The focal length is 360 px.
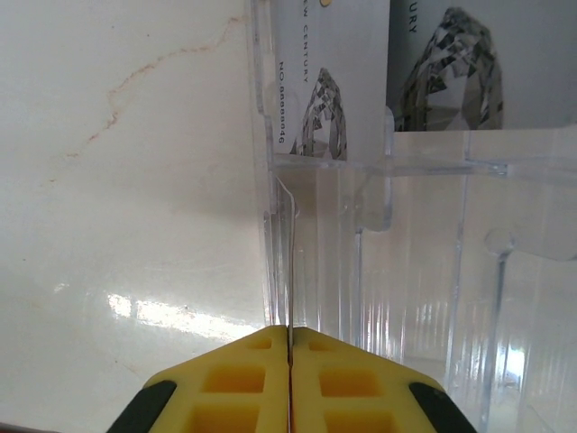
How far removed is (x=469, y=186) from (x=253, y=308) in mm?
90

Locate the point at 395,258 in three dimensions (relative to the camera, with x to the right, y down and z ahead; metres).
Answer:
(0.040, 0.015, 0.130)

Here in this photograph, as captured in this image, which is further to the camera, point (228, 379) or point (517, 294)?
point (517, 294)

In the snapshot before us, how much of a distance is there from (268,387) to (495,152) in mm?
106

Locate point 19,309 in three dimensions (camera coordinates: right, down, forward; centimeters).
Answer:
(-10.3, 3.6, 13.6)

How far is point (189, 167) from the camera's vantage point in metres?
0.123

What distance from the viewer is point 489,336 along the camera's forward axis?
0.135 meters

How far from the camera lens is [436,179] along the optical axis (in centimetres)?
12.2

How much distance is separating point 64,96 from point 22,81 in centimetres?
1.3

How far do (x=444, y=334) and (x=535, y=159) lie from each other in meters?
0.071

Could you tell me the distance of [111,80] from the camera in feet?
0.378

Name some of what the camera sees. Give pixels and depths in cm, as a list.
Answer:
- thin credit card (289, 262): 13.2 cm

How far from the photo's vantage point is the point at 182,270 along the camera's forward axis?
0.133 metres

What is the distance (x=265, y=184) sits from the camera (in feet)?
0.409

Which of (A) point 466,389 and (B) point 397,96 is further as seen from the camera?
(A) point 466,389

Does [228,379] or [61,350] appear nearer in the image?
[228,379]

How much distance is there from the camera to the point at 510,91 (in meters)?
0.062

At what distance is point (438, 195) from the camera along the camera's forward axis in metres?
0.123
